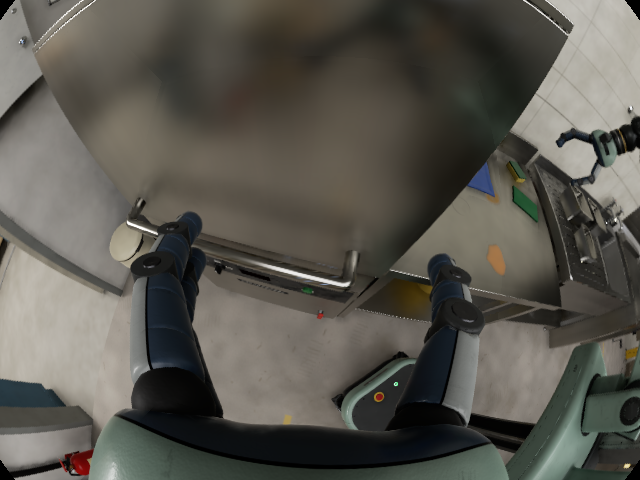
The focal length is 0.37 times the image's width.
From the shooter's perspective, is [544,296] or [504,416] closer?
[544,296]

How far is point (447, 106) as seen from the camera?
14.4 centimetres

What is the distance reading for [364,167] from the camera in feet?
0.751

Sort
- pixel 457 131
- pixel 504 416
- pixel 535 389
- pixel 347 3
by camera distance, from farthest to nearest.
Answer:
pixel 535 389, pixel 504 416, pixel 457 131, pixel 347 3

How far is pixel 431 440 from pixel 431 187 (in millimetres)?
241

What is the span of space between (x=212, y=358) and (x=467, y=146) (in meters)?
1.393

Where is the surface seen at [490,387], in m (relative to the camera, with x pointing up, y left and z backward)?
(-1.021, -1.180, -1.084)

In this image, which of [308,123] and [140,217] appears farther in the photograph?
[140,217]

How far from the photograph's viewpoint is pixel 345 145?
20.9 centimetres

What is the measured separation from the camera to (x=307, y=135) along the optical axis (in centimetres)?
20.8

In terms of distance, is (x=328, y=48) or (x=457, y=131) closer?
(x=328, y=48)

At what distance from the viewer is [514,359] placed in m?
1.170

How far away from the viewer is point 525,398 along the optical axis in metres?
1.013

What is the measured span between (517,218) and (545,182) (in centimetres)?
41.3

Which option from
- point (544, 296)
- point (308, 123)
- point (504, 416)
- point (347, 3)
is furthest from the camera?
point (504, 416)

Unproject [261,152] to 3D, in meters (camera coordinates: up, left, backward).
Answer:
(0.097, 0.065, -0.241)

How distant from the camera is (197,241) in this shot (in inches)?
14.96

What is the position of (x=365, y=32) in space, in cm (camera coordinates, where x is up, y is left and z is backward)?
(14.0, -3.1, -11.2)

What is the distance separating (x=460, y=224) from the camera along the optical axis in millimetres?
577

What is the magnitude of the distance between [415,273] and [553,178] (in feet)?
3.601

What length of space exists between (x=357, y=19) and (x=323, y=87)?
0.064 meters

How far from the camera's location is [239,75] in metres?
0.158

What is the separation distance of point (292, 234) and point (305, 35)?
31.1 centimetres
